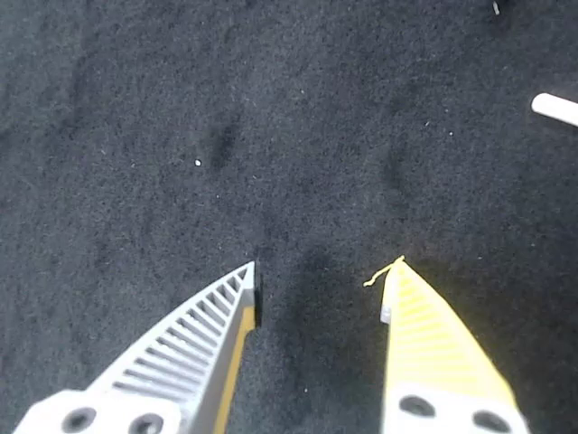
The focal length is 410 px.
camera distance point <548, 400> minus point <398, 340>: 1 inch
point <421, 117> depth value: 6 inches
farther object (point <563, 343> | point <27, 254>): point <27, 254>
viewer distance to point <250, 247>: 6 inches
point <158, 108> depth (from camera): 6 inches
